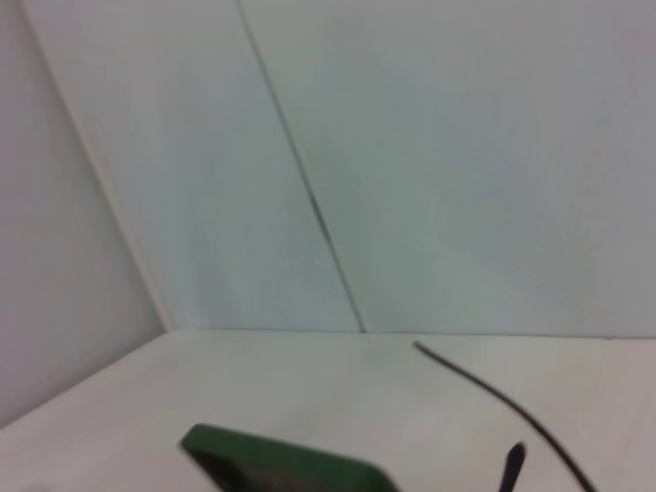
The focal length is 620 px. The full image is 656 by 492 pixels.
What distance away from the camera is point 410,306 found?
60.8 centimetres

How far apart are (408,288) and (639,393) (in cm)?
23.2

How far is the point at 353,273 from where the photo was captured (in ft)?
2.10

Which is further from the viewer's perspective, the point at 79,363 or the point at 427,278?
the point at 79,363

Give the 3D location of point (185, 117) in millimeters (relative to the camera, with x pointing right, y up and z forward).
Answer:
(-172, 150, 713)

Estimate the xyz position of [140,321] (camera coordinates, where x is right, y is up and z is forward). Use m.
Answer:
(-0.283, -0.107, 0.911)

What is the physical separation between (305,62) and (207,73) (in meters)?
0.14

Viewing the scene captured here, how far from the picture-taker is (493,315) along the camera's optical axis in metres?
0.55

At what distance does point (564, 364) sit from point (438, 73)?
24.5 cm

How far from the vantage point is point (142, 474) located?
544mm

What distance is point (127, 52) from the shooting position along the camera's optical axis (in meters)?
0.73

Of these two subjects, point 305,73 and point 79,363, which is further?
point 79,363

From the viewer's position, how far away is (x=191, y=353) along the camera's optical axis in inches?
32.10

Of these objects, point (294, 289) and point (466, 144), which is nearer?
point (466, 144)

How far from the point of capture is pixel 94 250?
0.86m

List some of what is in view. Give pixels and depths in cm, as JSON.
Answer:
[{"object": "case", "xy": [277, 466], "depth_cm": 31.4}]

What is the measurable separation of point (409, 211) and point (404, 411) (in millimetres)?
175

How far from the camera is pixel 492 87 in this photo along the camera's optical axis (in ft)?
1.51
